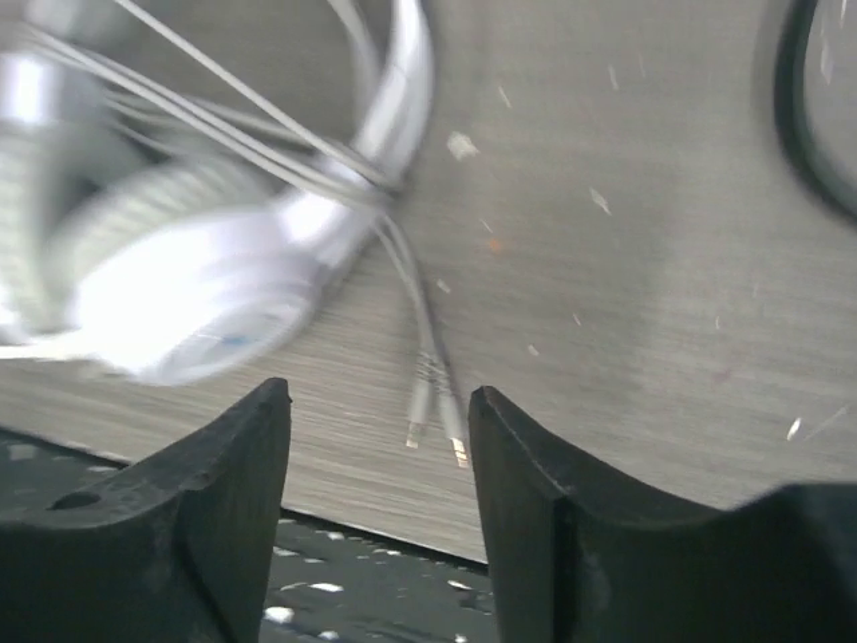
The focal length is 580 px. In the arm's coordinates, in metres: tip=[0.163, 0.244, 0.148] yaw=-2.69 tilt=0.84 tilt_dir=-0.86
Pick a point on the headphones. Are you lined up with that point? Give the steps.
Headphones: at (118, 247)
Going straight down, the gripper lands at: (457, 349)
Offset right in the picture ≈ -0.096 m
Offset up in the picture ≈ 0.042 m
Picture right, in the arm's axes = (cos(yaw), sin(yaw)) = (cos(-2.69), sin(-2.69)) = (-0.900, -0.436)
Picture up, in the arm's axes = (-sin(yaw), cos(yaw)) = (0.436, -0.900)
Move = offset right × picture right + offset up × picture up = -0.096 × (-0.900, -0.436) + 0.042 × (0.436, -0.900) = (0.105, 0.004) m
Target = tip + move = (0.163, 0.244) + (0.105, 0.004) = (0.268, 0.248) m
Distance to move = √(0.105² + 0.004²) = 0.105 m
Lined up (within 0.02 m)? 0.105 ≥ 0.02, so no
